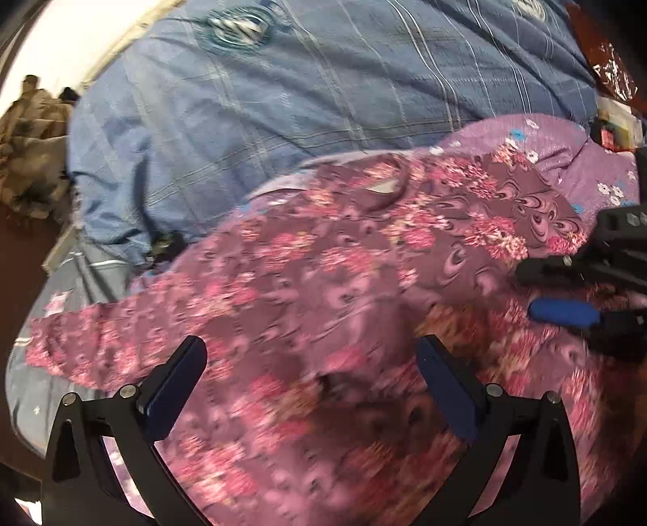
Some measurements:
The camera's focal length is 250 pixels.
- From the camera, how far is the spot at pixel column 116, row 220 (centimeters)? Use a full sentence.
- Seen from the camera, the spot at pixel column 116, row 220 lies at a depth of 36.0 centimetres.
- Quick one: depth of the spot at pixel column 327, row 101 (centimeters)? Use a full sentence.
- The camera sees the spot at pixel column 327, row 101 at a depth of 26.8 centimetres.
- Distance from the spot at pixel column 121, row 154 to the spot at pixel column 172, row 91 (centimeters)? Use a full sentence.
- The distance separating the spot at pixel column 172, row 91 and the spot at pixel column 121, row 154 is roughly 15.6 centimetres.
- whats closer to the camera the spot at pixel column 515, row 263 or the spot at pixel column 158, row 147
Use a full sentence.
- In the comparison between the spot at pixel column 515, row 263 and the spot at pixel column 158, row 147, the closer to the camera is the spot at pixel column 515, row 263.
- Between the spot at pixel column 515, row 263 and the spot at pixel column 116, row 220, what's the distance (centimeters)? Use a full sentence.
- The direct distance between the spot at pixel column 515, row 263 and the spot at pixel column 116, row 220 works out to 57.2 centimetres.
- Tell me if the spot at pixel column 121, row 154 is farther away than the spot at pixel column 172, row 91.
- yes
